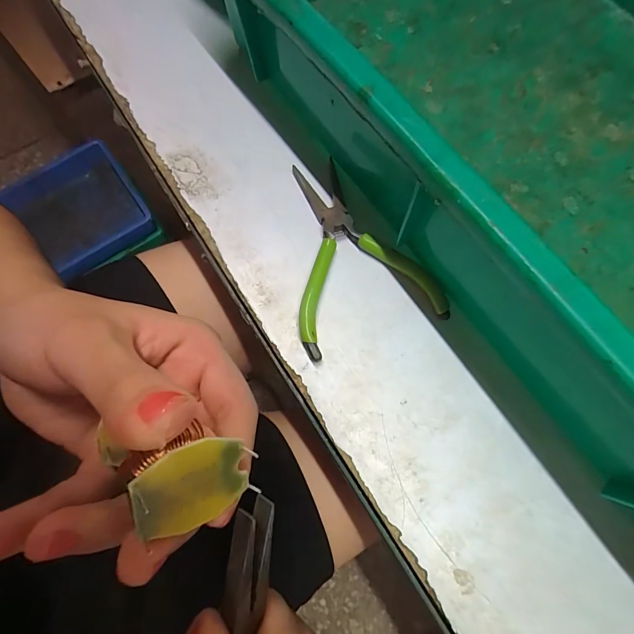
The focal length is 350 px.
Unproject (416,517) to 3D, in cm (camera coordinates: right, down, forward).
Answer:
(4.6, 9.3, 16.0)

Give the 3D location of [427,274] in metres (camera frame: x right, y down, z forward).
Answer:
(0.060, -0.023, 0.189)

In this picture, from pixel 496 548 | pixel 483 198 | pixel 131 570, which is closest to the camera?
pixel 131 570

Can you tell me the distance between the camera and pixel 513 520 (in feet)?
0.524

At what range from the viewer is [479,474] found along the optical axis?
0.166 metres

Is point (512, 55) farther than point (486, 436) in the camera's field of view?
Yes

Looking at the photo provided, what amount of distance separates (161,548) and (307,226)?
16.4cm

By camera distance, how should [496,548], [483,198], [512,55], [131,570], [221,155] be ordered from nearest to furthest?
[131,570]
[483,198]
[496,548]
[221,155]
[512,55]

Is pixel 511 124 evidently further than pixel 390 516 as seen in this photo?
Yes

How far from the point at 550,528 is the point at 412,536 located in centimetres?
6.3

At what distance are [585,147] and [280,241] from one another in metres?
0.206

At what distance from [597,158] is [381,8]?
19.3cm

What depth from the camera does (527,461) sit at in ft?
0.547

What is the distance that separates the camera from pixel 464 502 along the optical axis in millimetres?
163

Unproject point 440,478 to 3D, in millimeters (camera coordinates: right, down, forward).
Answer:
(59, 78, 166)

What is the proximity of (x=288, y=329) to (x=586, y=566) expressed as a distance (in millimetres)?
174

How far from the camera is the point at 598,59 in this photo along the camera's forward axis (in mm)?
246

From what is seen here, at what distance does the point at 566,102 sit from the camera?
233mm

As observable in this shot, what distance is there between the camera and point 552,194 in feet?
0.694

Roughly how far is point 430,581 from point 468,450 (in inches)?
2.33

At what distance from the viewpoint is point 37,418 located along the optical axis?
0.458 ft

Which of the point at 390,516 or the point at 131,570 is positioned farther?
the point at 390,516

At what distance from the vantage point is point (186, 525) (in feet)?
0.308
